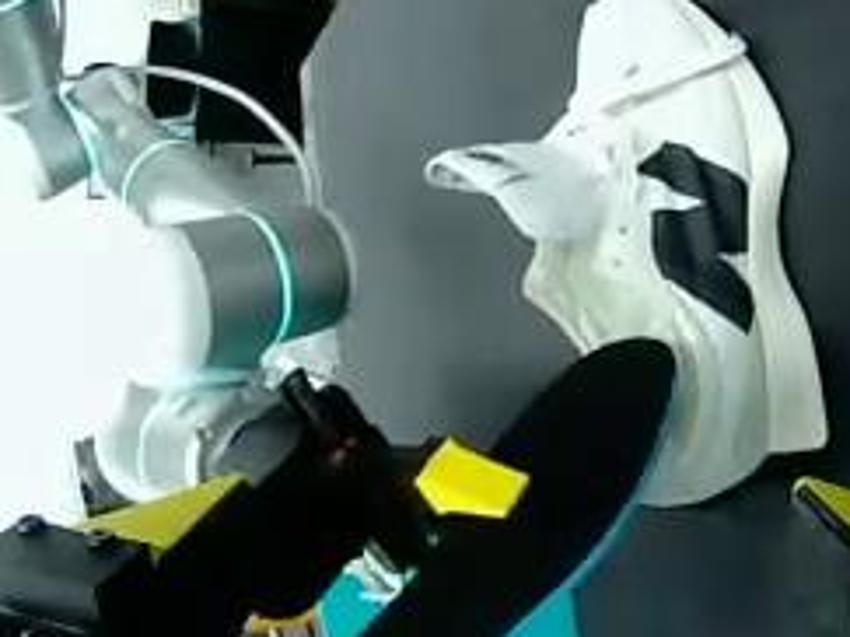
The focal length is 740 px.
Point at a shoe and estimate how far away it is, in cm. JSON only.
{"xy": [676, 250], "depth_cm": 34.1}
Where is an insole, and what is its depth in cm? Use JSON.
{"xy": [459, 582], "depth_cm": 24.4}
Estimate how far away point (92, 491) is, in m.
2.34
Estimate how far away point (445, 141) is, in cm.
73.2
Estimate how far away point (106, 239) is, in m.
2.90
